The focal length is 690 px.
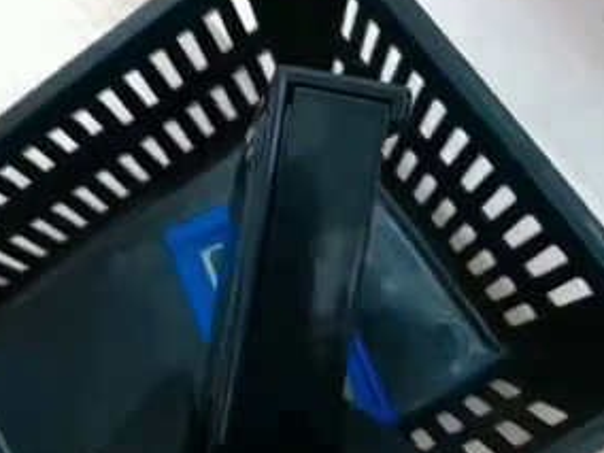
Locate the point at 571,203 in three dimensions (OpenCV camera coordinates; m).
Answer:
(0.042, -0.003, 0.121)

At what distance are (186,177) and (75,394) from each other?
6.4 centimetres

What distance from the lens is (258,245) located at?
0.269 ft

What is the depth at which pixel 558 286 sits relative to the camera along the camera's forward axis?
13.6 cm

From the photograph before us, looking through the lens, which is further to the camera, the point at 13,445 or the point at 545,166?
the point at 13,445

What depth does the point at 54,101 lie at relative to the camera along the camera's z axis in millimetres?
137

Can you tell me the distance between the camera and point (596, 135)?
0.176m

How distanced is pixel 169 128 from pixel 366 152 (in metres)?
0.102

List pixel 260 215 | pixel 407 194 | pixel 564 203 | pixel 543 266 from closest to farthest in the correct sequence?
pixel 260 215, pixel 564 203, pixel 543 266, pixel 407 194

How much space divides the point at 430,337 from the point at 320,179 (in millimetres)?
94

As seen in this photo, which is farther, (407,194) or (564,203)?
(407,194)

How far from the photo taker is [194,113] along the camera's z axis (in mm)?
176

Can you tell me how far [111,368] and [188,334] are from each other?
22 mm

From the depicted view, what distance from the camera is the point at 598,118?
0.581ft

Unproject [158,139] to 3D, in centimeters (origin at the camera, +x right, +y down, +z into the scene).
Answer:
(-3.5, -2.1, 16.6)

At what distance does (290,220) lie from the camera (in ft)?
0.270

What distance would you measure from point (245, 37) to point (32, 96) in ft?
0.158

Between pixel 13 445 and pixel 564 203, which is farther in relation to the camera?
pixel 13 445

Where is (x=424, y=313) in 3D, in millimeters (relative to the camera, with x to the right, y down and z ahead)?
(28, 21, 169)

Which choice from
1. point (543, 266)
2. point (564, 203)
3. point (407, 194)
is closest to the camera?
point (564, 203)

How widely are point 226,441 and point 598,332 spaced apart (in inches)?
3.18

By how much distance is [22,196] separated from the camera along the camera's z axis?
153 millimetres

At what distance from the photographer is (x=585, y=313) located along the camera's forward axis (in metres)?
0.133
